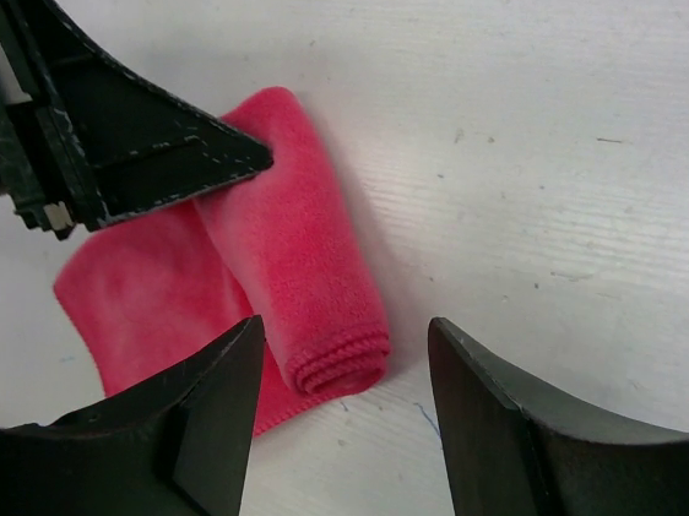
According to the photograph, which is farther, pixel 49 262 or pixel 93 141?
pixel 49 262

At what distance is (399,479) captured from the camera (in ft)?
0.725

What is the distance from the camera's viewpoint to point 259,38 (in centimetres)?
28.1

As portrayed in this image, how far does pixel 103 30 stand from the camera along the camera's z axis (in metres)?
0.343

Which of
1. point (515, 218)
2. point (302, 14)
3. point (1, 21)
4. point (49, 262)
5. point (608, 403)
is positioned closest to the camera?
point (1, 21)

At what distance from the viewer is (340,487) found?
23.4cm

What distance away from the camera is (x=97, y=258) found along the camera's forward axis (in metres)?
0.295

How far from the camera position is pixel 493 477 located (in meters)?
0.083

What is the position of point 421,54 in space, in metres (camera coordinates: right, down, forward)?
(0.037, -0.099, 0.236)

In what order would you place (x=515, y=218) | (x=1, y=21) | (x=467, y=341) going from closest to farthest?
1. (x=467, y=341)
2. (x=1, y=21)
3. (x=515, y=218)

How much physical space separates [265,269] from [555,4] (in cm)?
17.1

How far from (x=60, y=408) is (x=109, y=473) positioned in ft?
1.083

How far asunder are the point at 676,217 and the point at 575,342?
0.061 metres

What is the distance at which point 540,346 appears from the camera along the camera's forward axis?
0.657 ft

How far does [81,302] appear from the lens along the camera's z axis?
0.296 meters

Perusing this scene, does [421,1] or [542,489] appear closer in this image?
[542,489]

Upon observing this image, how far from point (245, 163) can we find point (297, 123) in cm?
3.4

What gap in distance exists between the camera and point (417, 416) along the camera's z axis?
8.68 inches

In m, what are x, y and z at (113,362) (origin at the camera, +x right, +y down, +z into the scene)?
(-0.139, 0.063, 0.288)

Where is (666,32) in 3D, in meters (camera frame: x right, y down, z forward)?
(0.128, -0.090, 0.191)

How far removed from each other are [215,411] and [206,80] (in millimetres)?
250

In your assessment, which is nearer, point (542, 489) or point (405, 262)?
point (542, 489)

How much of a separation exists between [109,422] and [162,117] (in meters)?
0.162
